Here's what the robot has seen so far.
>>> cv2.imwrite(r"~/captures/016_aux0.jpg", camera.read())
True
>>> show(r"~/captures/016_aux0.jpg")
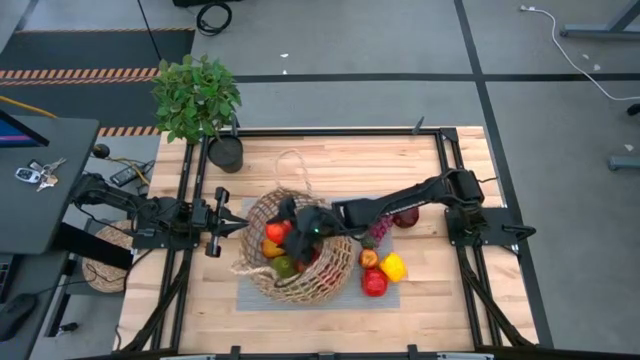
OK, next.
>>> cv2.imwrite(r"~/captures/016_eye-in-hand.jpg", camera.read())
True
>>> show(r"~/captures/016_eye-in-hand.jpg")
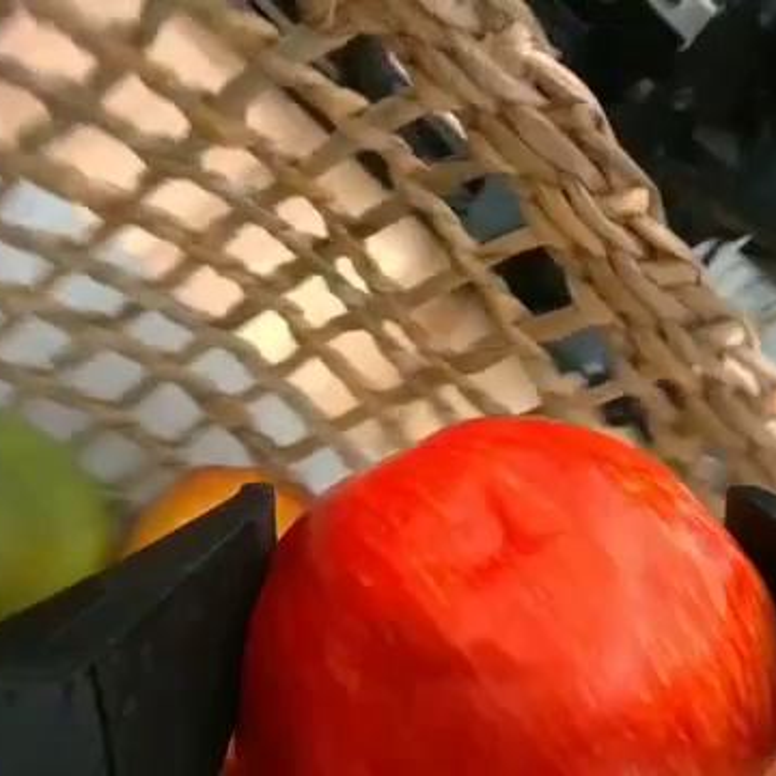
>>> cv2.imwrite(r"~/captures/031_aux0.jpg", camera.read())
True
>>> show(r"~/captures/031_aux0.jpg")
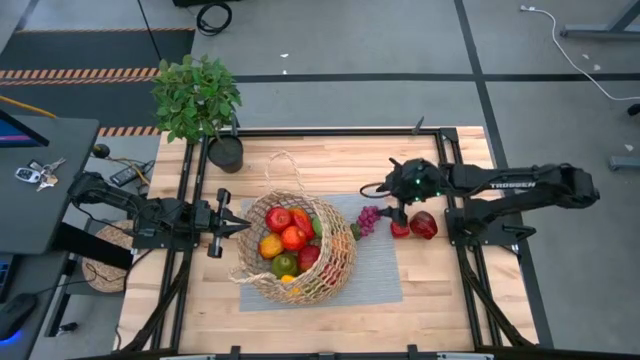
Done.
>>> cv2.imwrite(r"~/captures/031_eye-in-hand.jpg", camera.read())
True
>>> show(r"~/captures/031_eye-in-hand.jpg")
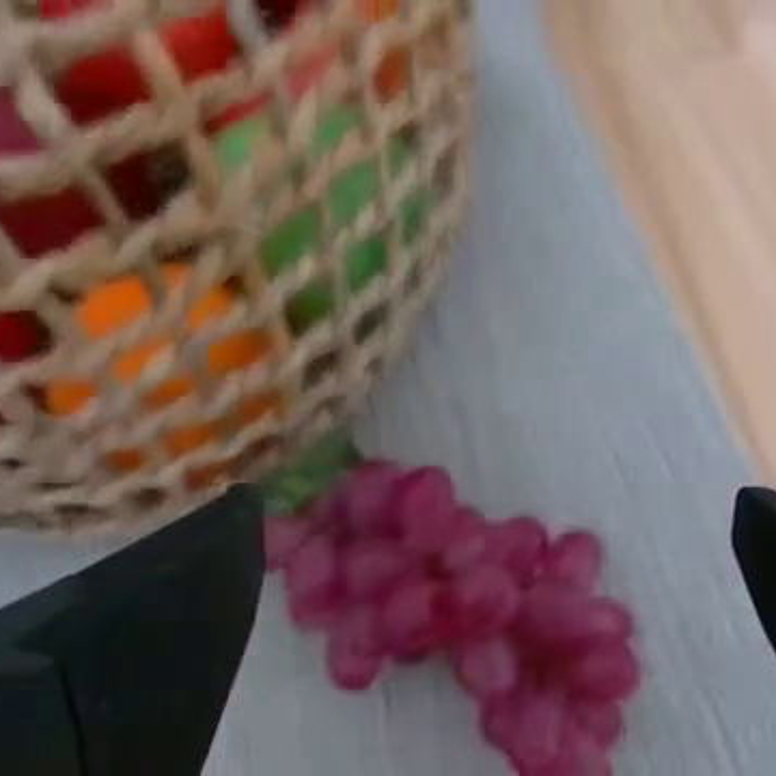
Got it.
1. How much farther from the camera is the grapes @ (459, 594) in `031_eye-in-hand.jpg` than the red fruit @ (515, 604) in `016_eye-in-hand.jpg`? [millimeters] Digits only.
107
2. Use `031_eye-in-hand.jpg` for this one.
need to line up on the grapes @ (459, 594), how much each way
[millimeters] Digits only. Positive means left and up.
[7, -57]
